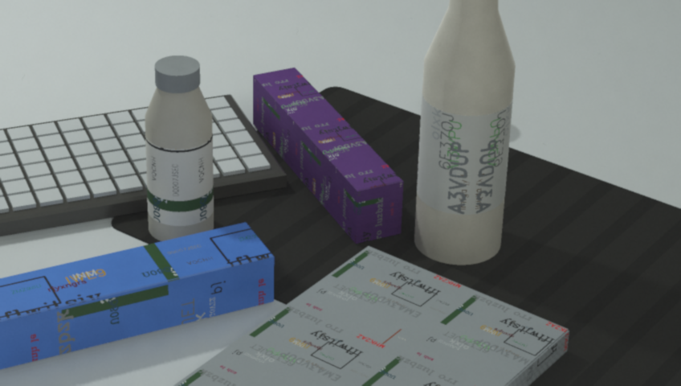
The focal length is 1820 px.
How far does the camera sit from the spot at [5, 342]? Answer in inches. Number only.
43.8

In this picture, how far from the camera is the spot at [170, 130]? Answer in inches. Number only.
47.5

distance from camera to the box seen at [328, 155]? Answer in inches. Number only.
50.1

Tell me how far into the scene the bottle seen at [179, 152] sits, measured from the camera. Answer in inches. Number only.
47.8

